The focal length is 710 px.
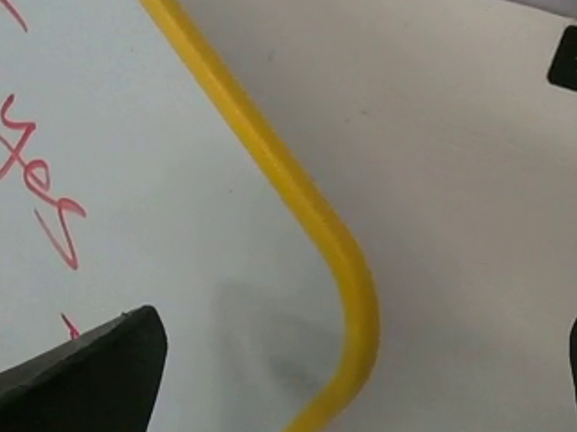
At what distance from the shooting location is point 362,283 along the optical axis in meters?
0.144

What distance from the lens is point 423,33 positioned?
1.206 ft

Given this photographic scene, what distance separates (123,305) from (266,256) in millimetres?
64

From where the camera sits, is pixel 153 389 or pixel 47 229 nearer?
pixel 153 389

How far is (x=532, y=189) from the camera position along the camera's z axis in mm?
327

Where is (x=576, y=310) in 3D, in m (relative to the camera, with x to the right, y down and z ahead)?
(0.131, 0.043, 0.305)

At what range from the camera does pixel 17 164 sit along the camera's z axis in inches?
9.38

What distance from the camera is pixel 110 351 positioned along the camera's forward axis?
12.7 centimetres

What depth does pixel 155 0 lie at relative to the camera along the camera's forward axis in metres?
0.176

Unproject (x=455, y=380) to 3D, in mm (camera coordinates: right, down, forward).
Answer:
(77, 75, 313)

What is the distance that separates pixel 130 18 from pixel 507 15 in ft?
0.774

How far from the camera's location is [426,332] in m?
0.323

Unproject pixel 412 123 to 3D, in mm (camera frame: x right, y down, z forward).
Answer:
(63, -47, 355)

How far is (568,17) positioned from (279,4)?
156 millimetres

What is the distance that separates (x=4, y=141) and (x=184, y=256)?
94 mm

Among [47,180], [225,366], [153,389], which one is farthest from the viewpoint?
[47,180]

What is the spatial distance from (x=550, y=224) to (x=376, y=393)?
4.51 inches

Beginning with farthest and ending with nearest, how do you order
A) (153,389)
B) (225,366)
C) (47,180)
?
(47,180) > (225,366) > (153,389)

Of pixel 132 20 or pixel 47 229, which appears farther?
pixel 47 229

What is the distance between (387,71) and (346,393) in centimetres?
24.9

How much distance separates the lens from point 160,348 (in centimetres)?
15.2

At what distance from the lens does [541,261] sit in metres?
0.316

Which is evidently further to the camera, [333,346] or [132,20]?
[132,20]
